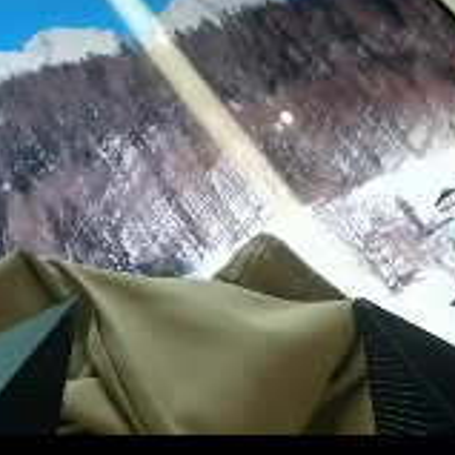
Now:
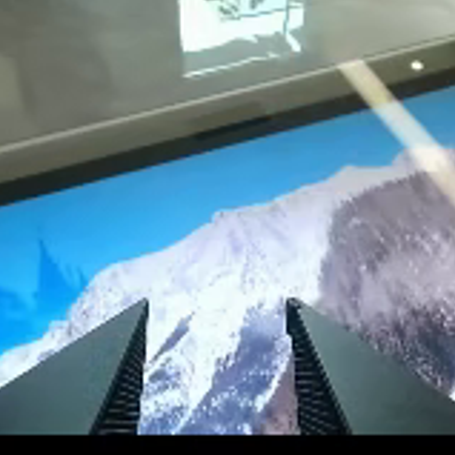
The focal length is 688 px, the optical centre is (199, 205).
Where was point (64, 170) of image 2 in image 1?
out of view
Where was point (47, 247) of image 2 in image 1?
out of view
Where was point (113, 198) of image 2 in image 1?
out of view
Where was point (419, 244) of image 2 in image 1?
[94, 152]
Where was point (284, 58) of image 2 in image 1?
out of view
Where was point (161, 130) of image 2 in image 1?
out of view
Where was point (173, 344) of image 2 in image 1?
out of view
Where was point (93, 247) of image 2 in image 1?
out of view
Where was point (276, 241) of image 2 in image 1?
out of view
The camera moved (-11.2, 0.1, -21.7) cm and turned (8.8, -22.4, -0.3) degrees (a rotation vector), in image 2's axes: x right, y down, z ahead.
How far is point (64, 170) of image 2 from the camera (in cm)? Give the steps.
Same point in image 1: out of view, so can't triangulate
Depth by eye ~ 90.0 cm
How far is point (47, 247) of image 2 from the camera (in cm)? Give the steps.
Same point in image 1: out of view, so can't triangulate
Depth by eye ~ 81.7 cm
